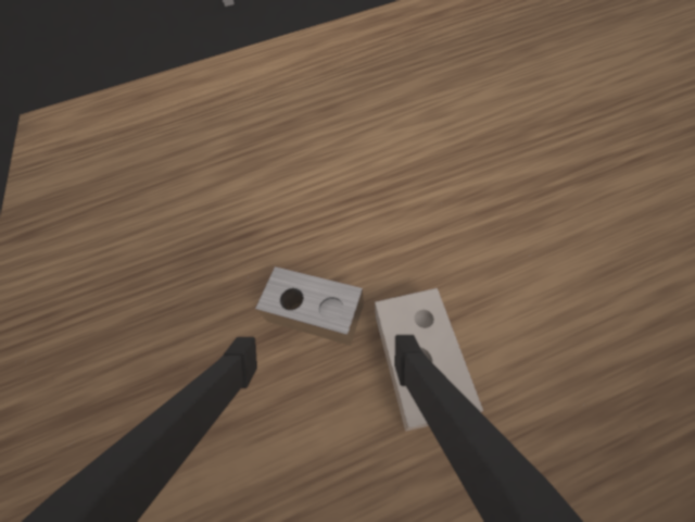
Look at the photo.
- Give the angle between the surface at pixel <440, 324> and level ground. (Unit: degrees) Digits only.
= 1
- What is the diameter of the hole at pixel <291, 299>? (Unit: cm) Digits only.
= 2
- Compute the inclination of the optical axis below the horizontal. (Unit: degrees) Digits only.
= 60
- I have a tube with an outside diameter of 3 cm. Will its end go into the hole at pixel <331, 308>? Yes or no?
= No
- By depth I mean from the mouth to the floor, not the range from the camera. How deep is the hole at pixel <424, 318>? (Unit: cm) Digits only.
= 1
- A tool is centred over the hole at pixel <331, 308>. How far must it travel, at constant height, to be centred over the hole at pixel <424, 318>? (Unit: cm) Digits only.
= 7
